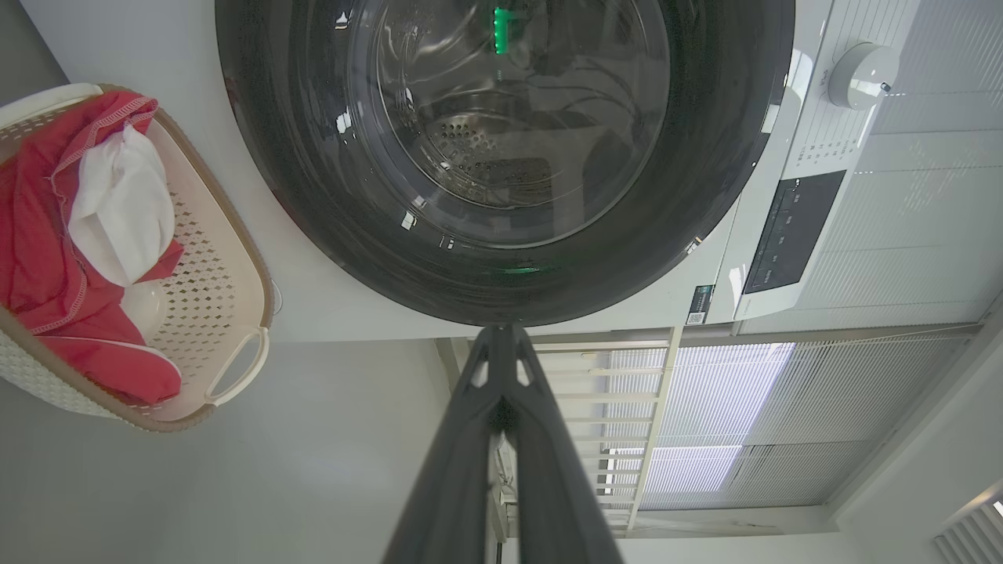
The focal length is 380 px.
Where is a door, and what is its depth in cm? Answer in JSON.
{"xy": [313, 228], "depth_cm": 40.5}
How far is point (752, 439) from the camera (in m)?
1.801
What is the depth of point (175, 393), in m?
0.367
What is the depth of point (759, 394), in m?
1.659
